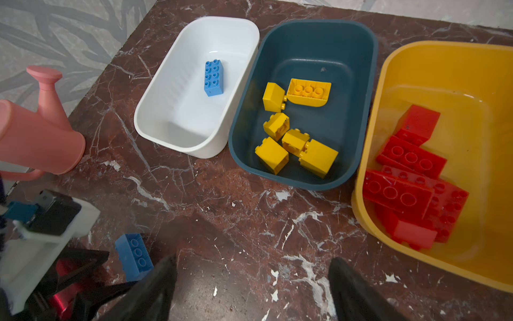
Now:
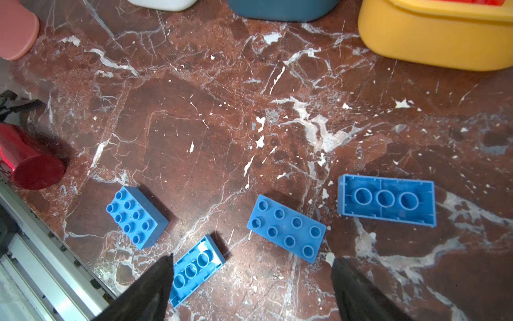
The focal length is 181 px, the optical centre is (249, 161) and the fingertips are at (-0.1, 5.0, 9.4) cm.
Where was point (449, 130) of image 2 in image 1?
[431, 310]
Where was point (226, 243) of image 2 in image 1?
out of view
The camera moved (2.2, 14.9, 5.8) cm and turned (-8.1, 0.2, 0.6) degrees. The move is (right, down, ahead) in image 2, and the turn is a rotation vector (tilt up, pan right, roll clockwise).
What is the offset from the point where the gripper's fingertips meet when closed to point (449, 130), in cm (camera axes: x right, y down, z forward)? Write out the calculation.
In image 1: (431, 310)
Lens distortion: small, but non-square pixels can throw off triangulation
Estimated depth ~ 16.3 cm
Right of the camera = (x - centre x) * depth / focal length = (449 - 249) * 16.3 / 181 = 18.0 cm
Down from the camera = (y - centre y) * depth / focal length = (130 - 161) * 16.3 / 181 = -2.8 cm
Offset = (right, down, depth) - fingertips = (18.0, -2.8, 16.3) - (-0.1, 5.0, 9.4) = (18.1, -7.8, 6.9) cm
Between the fingers? no
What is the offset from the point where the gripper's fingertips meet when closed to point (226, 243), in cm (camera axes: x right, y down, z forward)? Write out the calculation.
In image 1: out of view, so can't triangulate
Estimated depth ~ 18.8 cm
Right of the camera ~ -2.4 cm
Down from the camera ~ 7.9 cm
Offset = (right, down, depth) - fingertips = (-2.4, 7.9, 18.8) - (-0.1, 5.0, 9.4) = (-2.3, 2.9, 9.4) cm
Between the fingers? no
